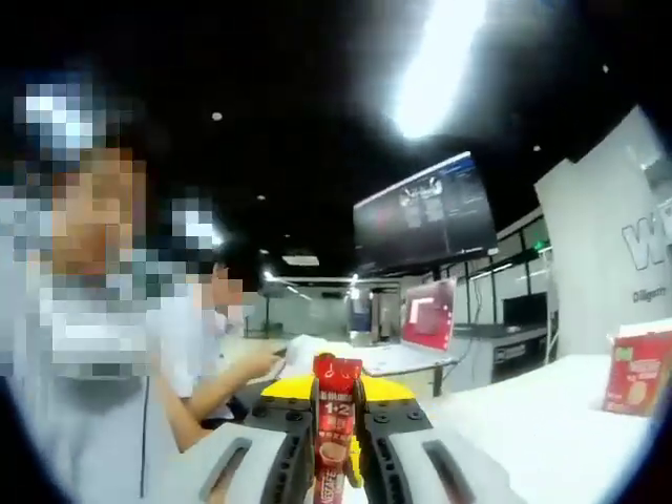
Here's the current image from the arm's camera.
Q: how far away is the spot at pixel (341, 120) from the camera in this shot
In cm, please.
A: 165.4cm
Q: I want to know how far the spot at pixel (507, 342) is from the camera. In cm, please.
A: 163.8cm
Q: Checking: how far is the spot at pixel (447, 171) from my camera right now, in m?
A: 0.620m
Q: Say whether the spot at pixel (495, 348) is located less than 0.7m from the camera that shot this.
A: no
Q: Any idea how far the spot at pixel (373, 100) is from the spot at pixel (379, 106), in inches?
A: 3.5in
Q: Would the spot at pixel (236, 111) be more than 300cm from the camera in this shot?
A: no
